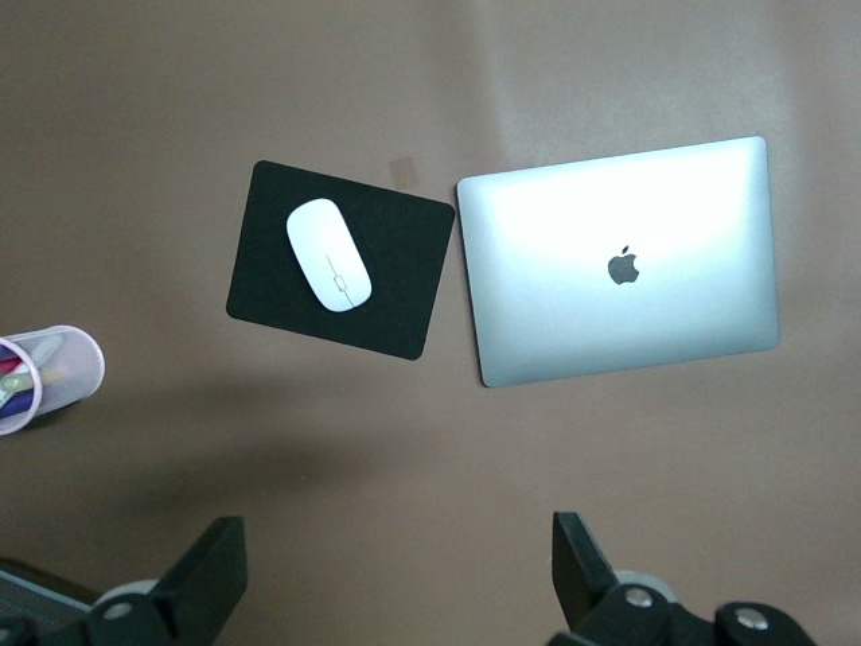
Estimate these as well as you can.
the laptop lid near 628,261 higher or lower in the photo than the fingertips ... Higher.
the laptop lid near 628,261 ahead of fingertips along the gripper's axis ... 36 centimetres.
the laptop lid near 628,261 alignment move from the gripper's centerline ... Right by 20 centimetres, then up by 10 centimetres.
